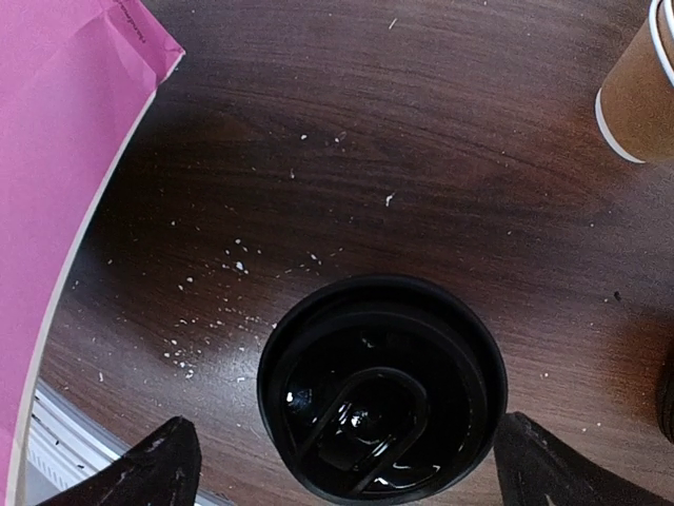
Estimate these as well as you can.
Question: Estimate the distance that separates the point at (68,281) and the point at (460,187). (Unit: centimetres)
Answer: Best guess: 32.5 centimeters.

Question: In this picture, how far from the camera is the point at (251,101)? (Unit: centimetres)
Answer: It's 22.5 centimeters away.

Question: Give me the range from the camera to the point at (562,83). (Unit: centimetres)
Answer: 18.8 centimeters, roughly.

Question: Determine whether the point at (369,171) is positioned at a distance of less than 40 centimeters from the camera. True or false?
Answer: true

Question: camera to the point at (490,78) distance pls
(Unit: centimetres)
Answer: It's 19.7 centimeters away.

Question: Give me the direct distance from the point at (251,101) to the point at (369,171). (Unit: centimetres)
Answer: Somewhere around 9.6 centimeters.

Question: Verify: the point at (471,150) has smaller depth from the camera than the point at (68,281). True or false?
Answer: true

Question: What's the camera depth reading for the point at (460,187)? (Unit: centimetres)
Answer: Somewhere near 20.0 centimeters.

